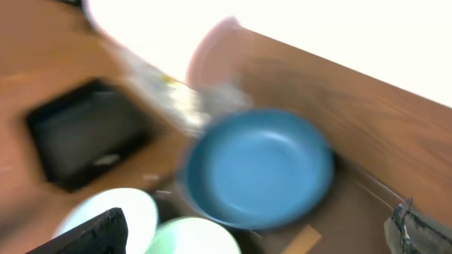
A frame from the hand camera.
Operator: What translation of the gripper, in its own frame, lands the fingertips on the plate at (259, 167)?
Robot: right by 0.9 centimetres, then down by 14.6 centimetres, then forward by 27.7 centimetres
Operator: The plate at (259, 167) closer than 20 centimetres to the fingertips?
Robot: no
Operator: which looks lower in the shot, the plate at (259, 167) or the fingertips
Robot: the fingertips
